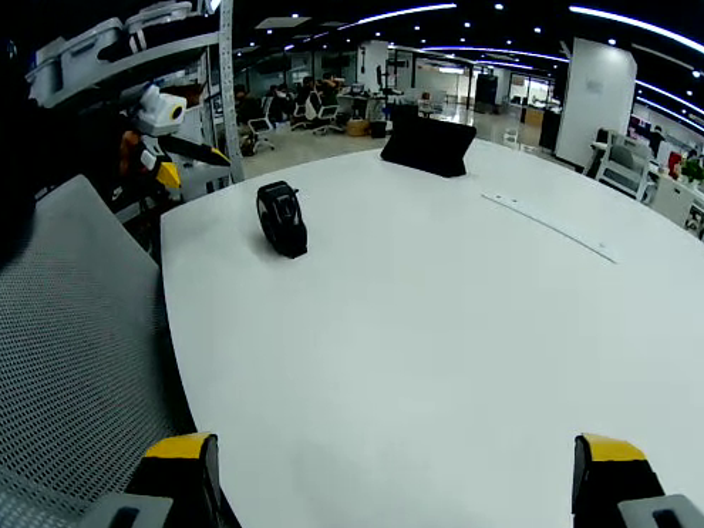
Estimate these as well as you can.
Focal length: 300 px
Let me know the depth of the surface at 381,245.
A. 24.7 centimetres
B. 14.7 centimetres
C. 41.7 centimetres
C.
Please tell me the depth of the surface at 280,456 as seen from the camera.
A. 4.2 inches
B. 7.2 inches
B.
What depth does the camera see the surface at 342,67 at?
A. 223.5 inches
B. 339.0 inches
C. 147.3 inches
A.
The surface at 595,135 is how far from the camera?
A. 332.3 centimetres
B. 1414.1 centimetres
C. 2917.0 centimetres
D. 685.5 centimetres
A.
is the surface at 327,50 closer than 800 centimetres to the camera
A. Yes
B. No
A.
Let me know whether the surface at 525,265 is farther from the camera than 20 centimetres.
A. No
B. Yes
B.
